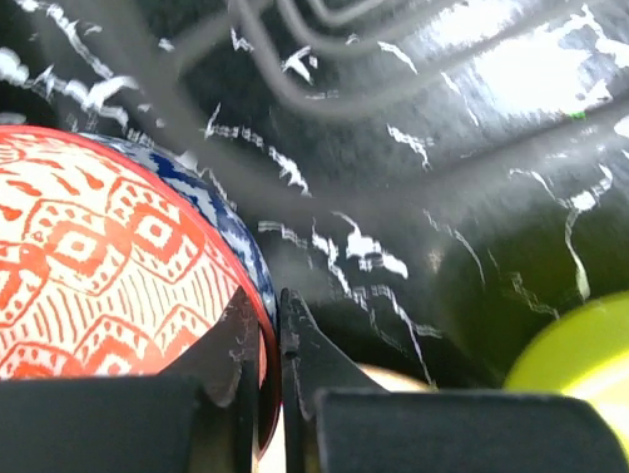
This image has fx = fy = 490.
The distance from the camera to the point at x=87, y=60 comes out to 0.16 meters.
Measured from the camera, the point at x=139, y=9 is 0.15 meters away.
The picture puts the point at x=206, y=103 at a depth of 0.17 meters.
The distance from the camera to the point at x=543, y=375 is 0.15 meters.
